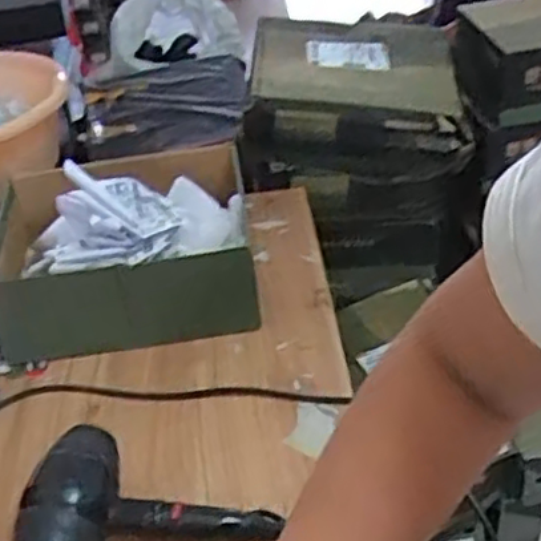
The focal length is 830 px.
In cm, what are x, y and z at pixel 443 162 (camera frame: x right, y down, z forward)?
(27.0, -16.7, 130.9)

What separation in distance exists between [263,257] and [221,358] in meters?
0.229

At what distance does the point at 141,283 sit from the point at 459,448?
23.52 inches

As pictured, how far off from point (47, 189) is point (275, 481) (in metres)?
0.550

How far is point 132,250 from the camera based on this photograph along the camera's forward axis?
951 mm

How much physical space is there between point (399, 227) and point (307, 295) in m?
0.402

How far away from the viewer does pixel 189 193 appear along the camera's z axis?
105.6cm

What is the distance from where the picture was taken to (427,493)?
0.438m

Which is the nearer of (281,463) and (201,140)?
(281,463)

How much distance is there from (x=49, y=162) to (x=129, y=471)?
0.798 meters

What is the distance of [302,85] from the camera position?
4.253 feet

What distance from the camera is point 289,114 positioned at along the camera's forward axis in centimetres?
127.2

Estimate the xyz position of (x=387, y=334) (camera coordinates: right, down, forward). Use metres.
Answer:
(0.200, 0.110, 1.421)

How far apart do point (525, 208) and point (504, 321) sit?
104mm

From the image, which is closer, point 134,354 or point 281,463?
point 281,463

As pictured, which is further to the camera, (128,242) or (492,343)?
(128,242)

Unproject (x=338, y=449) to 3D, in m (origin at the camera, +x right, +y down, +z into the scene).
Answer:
(0.038, 0.100, 0.455)

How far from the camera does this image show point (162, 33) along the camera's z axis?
8.199 feet

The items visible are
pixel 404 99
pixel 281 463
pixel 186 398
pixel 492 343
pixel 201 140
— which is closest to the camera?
pixel 492 343

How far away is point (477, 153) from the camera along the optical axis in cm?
134.9

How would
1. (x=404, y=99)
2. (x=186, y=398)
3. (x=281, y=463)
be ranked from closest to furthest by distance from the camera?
(x=281, y=463), (x=186, y=398), (x=404, y=99)

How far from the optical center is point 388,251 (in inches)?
56.58

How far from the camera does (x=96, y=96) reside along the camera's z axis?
6.013ft
